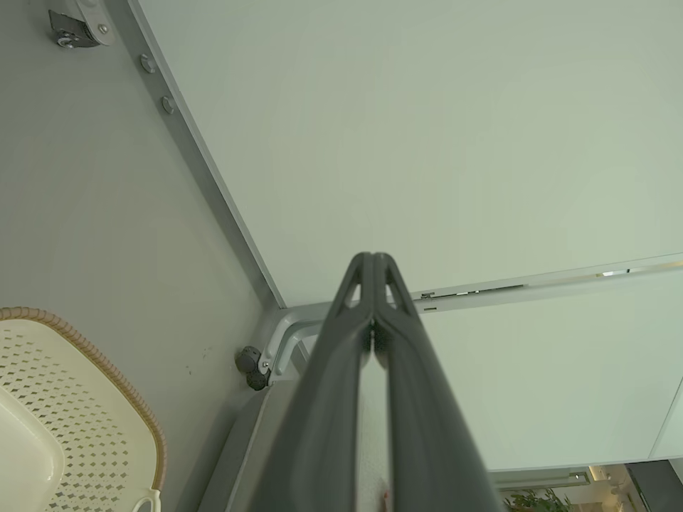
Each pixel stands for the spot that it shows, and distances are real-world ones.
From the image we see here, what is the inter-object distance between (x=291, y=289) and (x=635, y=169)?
0.84 metres

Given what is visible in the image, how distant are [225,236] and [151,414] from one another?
53.4cm

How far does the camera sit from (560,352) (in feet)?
3.20

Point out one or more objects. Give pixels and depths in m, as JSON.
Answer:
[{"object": "basket", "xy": [13, 412], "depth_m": 0.417}]

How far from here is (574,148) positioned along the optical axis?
0.65 m

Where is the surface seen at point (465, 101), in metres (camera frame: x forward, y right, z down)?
(0.636, 0.235, -0.293)

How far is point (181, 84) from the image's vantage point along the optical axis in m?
0.69

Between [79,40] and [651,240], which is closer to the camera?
[79,40]

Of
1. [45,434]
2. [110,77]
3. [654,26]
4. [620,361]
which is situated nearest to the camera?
[45,434]

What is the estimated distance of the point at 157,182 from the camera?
714 mm

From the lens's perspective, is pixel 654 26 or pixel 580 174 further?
pixel 580 174

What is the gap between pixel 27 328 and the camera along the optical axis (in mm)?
344

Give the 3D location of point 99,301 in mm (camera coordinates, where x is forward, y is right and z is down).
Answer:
(562, -380, 72)

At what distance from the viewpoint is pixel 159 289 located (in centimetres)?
68.2

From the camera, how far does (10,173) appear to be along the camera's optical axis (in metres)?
0.46

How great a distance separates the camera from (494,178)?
71.5cm

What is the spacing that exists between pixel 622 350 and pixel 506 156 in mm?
716

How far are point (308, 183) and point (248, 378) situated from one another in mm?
506
